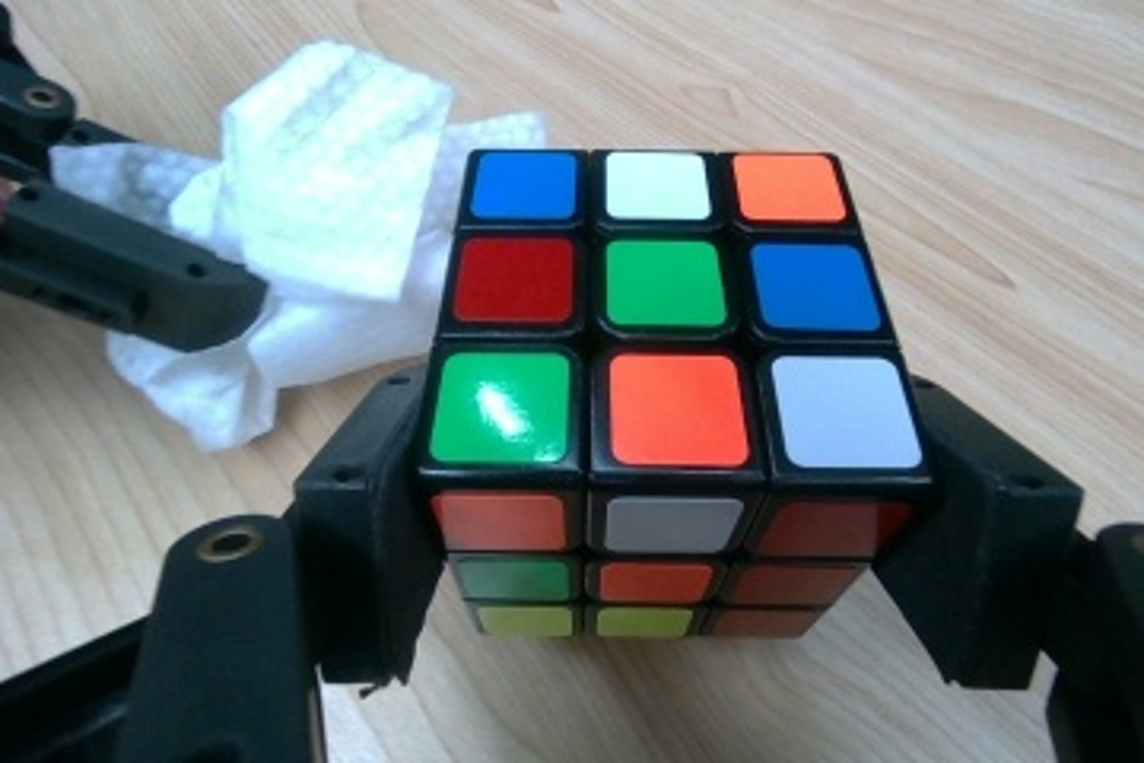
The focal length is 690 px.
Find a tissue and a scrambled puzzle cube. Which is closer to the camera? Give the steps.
Tissue: pixel (325, 198), depth ≈ 11.8 cm
Scrambled puzzle cube: pixel (672, 465), depth ≈ 6.5 cm
Depths: 6.5 < 11.8
Closer to the camera: scrambled puzzle cube
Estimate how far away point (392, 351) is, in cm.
14.5
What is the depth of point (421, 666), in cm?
13.1
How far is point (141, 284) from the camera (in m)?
0.12
